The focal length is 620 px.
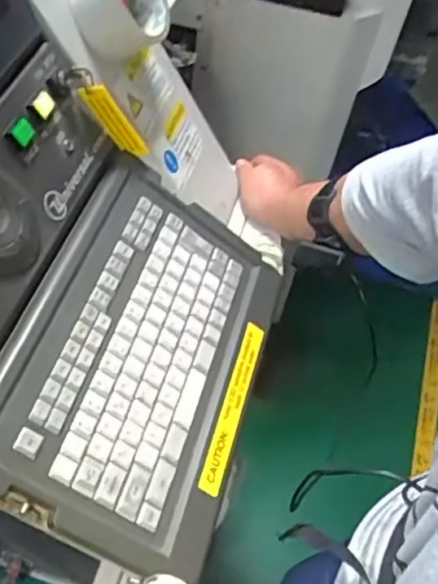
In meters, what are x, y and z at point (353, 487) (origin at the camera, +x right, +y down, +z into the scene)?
(0.364, 0.529, 1.657)

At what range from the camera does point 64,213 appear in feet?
1.707

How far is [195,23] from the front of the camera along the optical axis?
1010mm

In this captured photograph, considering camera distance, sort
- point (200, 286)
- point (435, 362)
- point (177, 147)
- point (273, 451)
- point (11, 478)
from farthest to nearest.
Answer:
point (435, 362), point (273, 451), point (177, 147), point (200, 286), point (11, 478)

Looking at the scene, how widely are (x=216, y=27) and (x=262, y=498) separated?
3.567ft

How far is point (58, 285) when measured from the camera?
48.8 cm

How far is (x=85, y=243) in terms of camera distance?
0.526 m

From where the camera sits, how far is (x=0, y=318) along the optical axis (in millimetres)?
442

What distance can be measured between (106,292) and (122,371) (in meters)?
0.070

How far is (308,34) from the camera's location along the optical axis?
0.922 metres

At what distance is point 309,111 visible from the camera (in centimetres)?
100.5

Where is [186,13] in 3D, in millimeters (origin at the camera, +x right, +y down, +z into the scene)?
(-52, -417, 977)

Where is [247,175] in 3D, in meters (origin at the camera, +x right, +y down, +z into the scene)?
(0.033, -0.137, 0.758)

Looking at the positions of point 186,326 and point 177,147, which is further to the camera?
point 177,147

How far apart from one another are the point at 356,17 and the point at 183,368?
0.641 metres

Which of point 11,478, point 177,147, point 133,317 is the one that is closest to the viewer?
point 11,478

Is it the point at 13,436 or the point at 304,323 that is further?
the point at 304,323

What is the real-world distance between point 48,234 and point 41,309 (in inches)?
2.62

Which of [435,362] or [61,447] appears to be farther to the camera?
[435,362]

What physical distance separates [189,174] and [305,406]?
1.141 meters

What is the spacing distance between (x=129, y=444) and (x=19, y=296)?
140 mm

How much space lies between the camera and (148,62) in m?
0.657

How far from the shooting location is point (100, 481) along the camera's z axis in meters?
0.435
